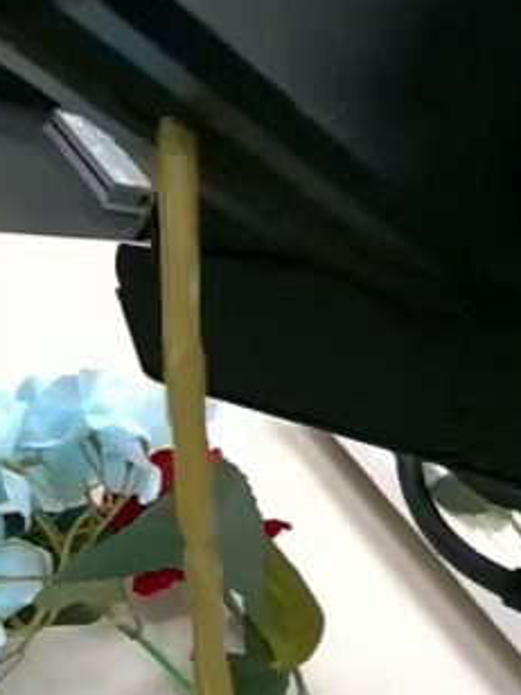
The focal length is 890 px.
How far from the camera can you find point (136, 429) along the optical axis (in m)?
0.372

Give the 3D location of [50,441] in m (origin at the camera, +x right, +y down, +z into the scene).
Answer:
(-0.081, 0.036, 0.344)

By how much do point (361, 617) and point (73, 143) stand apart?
2390mm

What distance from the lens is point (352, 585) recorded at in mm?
557

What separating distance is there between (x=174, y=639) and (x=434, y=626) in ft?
0.716

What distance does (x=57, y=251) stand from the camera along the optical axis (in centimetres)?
64.9

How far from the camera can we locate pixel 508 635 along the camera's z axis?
59.1cm

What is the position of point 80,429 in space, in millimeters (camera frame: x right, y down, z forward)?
(-72, 33, 352)

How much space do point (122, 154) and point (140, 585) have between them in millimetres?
2485

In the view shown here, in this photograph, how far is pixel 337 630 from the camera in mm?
513

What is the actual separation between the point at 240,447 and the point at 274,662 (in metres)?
0.189

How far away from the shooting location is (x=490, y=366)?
0.323ft

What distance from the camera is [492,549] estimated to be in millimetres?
702

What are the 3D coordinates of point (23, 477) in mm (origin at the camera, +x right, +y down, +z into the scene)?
(-90, 49, 336)

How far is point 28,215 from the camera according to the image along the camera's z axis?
91.06 inches

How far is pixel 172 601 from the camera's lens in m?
0.447
